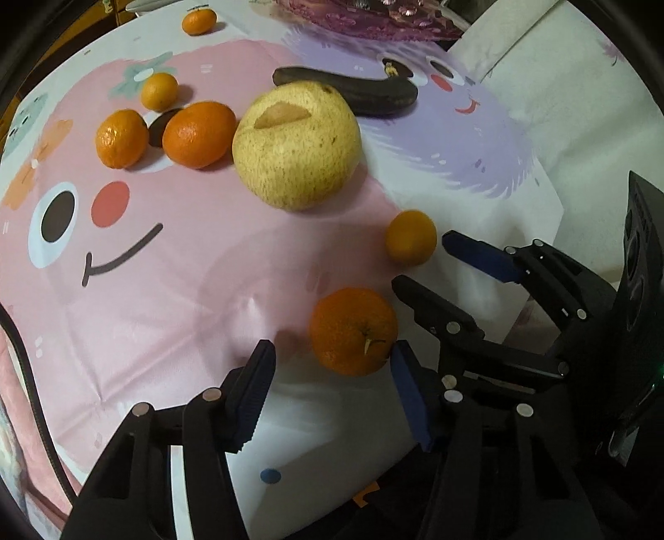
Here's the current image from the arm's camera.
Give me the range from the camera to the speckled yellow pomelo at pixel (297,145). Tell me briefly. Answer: It's roughly 94 millimetres from the lens.
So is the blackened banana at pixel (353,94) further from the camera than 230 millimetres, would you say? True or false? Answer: False.
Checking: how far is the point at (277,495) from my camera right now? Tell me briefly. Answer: Around 118 millimetres.
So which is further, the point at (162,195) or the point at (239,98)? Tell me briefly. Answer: The farther one is the point at (239,98).
